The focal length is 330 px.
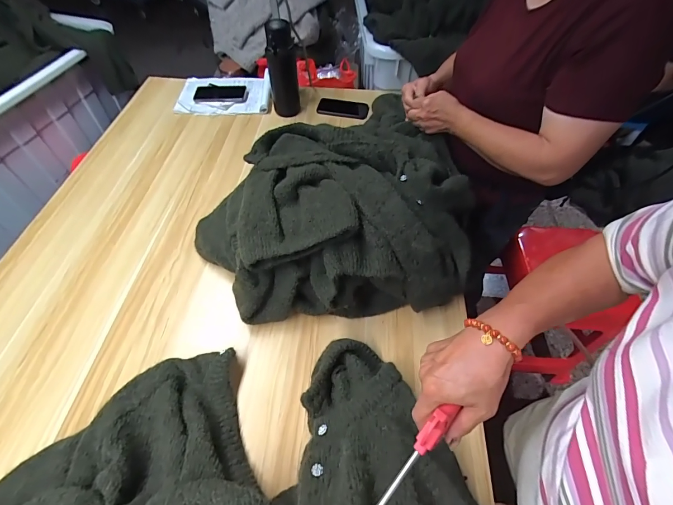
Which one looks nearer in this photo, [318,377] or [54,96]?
[318,377]

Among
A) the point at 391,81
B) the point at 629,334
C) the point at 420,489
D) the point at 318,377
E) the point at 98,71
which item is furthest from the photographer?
the point at 98,71

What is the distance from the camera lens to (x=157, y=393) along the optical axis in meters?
0.518

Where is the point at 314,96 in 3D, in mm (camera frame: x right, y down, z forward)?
(-73, -529, 1107)

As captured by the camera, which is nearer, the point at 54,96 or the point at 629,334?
the point at 629,334

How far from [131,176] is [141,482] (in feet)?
2.299

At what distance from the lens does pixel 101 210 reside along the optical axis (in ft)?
2.619

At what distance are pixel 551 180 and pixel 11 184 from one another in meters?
1.507

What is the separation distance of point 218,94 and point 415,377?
3.327ft

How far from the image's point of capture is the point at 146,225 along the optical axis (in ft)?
2.446

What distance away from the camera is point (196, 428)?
0.486 meters

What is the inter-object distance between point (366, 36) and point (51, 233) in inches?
38.67

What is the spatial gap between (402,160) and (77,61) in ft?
4.004

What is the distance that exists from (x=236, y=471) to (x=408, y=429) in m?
0.260

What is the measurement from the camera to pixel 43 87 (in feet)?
3.418

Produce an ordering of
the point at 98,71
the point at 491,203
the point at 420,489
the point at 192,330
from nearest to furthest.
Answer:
the point at 420,489, the point at 192,330, the point at 491,203, the point at 98,71

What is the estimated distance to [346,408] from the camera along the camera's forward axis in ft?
1.574

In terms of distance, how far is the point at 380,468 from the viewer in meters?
0.404

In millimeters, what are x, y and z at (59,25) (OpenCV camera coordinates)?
(-948, -776, 1115)

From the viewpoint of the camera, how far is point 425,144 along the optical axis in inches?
26.55

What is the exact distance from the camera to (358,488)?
1.212 feet

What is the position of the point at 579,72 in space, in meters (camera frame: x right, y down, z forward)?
(0.380, -0.282, 0.509)

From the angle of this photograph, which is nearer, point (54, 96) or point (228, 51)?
point (54, 96)
